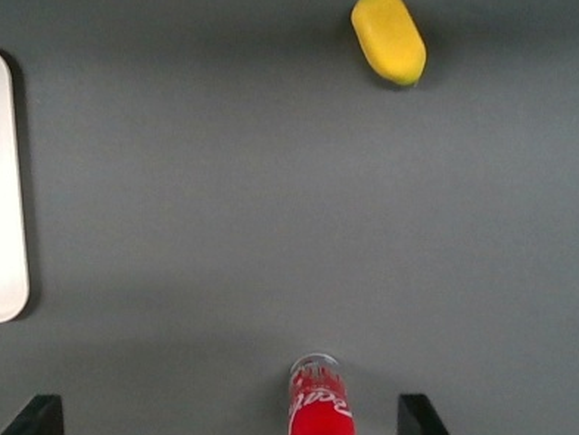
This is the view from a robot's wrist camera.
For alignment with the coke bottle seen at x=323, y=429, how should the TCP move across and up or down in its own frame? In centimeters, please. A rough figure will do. Move 5 centimeters to the right and 14 centimeters down.
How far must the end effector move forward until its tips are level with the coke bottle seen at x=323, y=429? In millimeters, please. I'd say 246 millimeters.
